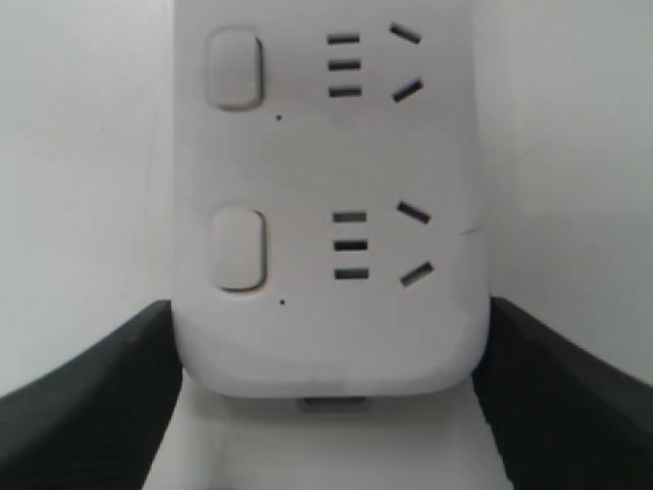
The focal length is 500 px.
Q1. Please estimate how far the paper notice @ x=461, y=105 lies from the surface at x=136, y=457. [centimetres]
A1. paper notice not visible

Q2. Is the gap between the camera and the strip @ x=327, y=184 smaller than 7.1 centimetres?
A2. no

